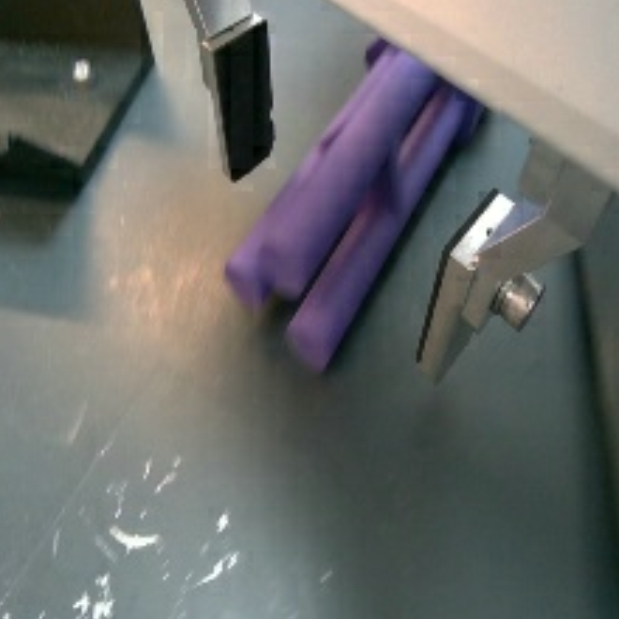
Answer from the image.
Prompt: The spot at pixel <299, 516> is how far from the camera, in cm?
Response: 12.4

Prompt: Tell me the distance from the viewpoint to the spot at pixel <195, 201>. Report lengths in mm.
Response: 189

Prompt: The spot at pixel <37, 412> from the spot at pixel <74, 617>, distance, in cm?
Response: 5.4

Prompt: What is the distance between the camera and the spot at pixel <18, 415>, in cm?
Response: 14.4

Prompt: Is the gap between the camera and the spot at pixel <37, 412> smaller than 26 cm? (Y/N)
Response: Y.

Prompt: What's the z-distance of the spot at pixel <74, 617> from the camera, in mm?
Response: 114

